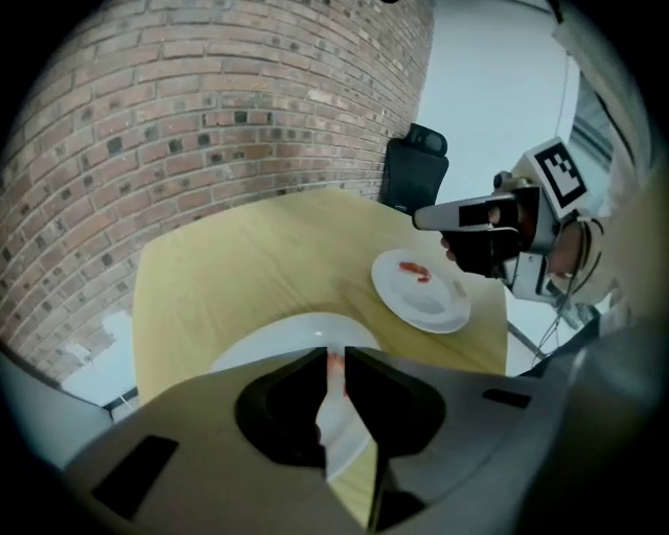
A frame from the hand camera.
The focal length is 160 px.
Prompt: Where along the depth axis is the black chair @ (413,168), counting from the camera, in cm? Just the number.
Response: 94.2

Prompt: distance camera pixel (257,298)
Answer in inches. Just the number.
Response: 6.8

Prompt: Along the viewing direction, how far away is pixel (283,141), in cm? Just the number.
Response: 48.3

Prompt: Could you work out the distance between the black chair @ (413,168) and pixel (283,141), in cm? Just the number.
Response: 90.5

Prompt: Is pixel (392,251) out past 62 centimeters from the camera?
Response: no

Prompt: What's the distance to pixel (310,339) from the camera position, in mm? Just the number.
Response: 139

